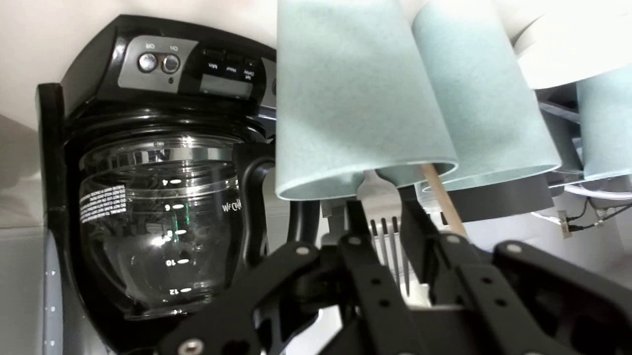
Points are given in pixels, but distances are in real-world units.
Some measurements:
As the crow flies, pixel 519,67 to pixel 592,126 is 21.2 cm.
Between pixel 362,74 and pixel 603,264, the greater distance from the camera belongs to pixel 603,264.
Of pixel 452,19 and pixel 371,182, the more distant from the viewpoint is pixel 452,19.
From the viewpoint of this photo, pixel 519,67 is 23.5 cm away.
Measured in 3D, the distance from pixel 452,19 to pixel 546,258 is 18.2 cm.
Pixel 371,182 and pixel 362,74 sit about 5.9 cm from each other.
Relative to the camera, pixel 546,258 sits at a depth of 11.5 cm.
